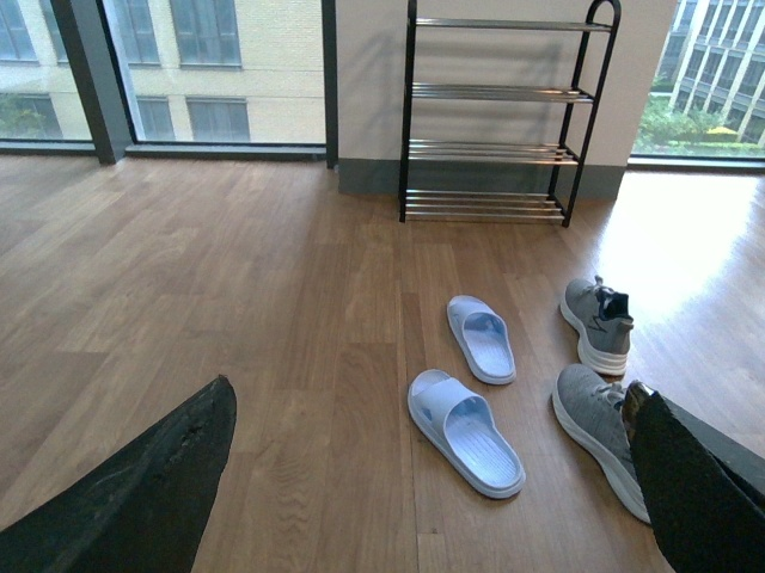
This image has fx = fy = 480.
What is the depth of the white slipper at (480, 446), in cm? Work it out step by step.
Physical size ~ 23.5 cm
Edge pixels: (417, 376), (520, 489)
Apparent size = sqrt((520 - 417)**2 + (489 - 376)**2) = 153 px
Depth = focal length * physical size / apparent size = 480 * 23.5 / 153 = 73.7 cm
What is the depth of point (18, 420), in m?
0.747
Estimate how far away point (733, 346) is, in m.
0.937
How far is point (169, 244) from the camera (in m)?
1.278
